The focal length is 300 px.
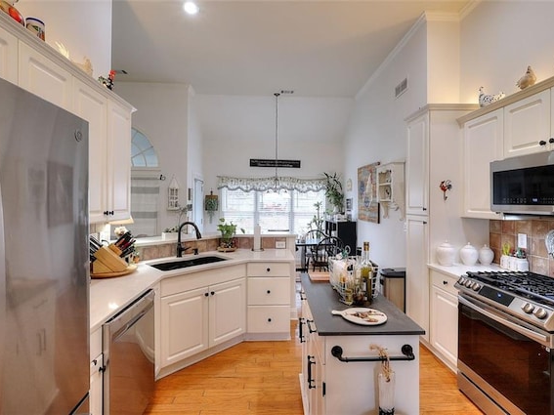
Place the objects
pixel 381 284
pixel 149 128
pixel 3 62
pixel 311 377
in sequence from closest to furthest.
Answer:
pixel 3 62 → pixel 311 377 → pixel 381 284 → pixel 149 128

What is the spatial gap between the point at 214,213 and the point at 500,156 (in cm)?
570

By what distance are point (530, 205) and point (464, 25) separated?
2.14 meters

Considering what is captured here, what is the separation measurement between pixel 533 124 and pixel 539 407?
183 cm

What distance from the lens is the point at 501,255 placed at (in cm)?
271

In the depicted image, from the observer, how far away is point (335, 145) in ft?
23.9

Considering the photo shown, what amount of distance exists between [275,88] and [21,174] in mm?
5003

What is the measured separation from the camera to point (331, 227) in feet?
21.5

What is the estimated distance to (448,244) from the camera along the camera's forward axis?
2.89 m

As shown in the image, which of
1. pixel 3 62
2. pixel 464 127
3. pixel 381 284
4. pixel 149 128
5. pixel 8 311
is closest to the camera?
pixel 8 311

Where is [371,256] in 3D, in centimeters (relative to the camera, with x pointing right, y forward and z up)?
(160, 503, -82)

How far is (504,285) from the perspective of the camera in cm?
200

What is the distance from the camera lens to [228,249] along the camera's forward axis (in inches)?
142

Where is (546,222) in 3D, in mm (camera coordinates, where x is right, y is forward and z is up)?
(2079, 2290, -113)

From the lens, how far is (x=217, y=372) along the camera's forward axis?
8.84 ft

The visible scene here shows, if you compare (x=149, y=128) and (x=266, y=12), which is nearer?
(x=266, y=12)

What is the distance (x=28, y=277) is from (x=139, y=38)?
375cm

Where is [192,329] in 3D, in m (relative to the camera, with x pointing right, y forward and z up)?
(-0.77, 2.75, -1.13)

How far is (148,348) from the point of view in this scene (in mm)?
2083

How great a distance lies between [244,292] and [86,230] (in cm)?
224

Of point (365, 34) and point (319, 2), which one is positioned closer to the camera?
point (319, 2)

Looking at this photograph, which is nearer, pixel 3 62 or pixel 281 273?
pixel 3 62

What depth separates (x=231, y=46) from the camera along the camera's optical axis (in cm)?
386
